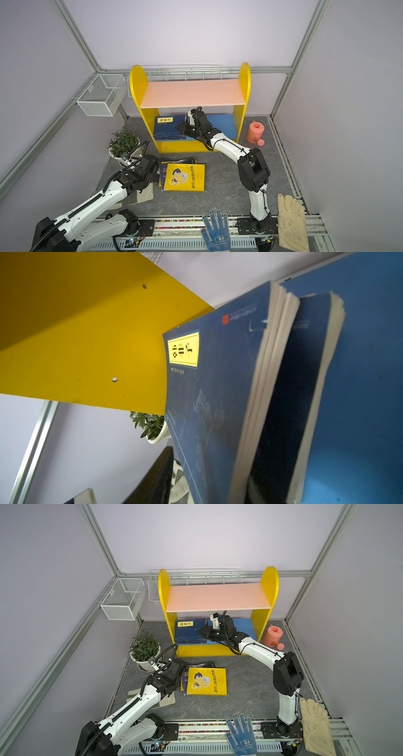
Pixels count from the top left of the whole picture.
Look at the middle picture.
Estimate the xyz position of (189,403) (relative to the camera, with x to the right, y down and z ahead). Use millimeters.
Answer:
(-14, 28, 142)

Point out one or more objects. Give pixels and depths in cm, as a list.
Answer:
- top navy book [217, 383]: 9.4 cm

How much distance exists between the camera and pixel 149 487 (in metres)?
0.061

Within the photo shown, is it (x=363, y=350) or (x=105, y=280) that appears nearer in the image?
(x=363, y=350)

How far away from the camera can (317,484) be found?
0.105m

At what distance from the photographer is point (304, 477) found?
108 millimetres

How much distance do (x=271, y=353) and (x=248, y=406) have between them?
0.083 feet

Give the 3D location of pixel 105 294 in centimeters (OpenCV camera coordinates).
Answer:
(-12.2, -9.3, 17.7)

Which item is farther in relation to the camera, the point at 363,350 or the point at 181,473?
the point at 181,473

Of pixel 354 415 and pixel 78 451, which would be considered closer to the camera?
pixel 354 415

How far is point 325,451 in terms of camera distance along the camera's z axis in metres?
0.106

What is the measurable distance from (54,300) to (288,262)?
432mm

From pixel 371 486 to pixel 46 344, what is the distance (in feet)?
0.963

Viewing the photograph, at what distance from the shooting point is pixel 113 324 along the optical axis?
0.603 feet

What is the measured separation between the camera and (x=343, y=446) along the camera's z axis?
10.0cm

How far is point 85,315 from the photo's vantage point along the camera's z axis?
16.8cm

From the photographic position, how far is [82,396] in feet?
0.563

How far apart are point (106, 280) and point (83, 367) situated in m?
0.105
